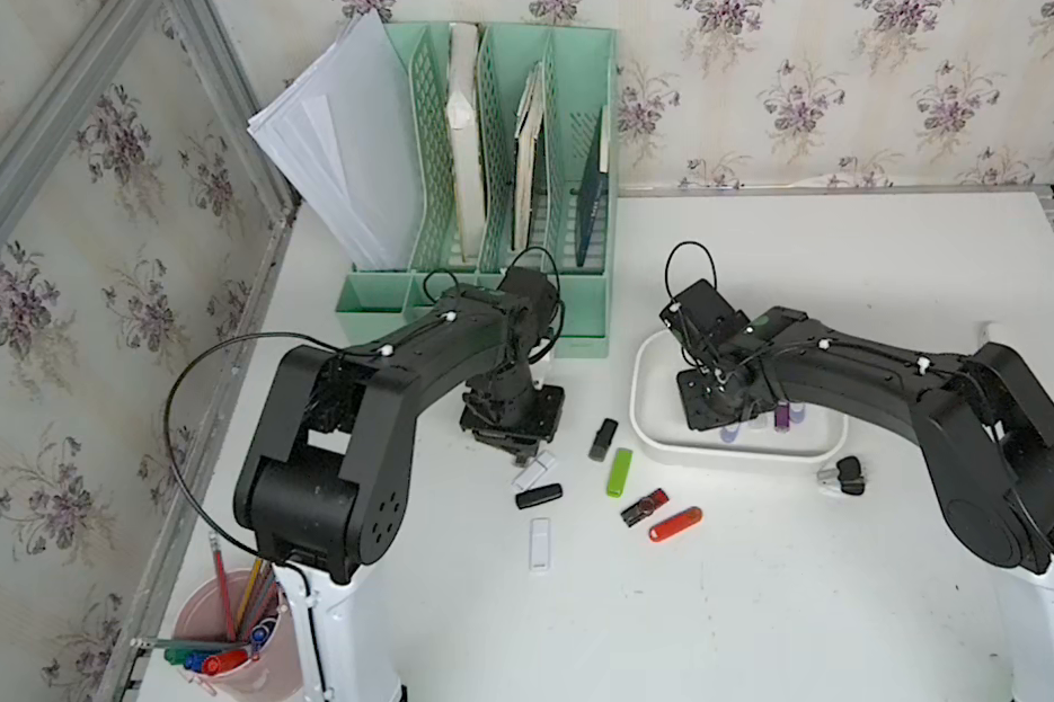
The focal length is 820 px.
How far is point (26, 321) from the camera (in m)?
0.768
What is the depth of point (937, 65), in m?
1.124
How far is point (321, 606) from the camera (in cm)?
55.4
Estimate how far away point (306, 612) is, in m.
0.561
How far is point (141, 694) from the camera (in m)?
0.803
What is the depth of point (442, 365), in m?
0.624
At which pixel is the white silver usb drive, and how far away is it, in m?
(490, 514), 0.913 m
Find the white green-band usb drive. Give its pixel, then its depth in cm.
(613, 576), 87.1 cm
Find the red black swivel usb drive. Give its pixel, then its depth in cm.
(630, 515), 90.7 cm
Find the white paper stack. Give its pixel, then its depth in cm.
(347, 132), 96.6 cm
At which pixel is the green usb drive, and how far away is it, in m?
(619, 474), 0.935 m
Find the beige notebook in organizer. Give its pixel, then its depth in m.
(531, 114), 1.020 m
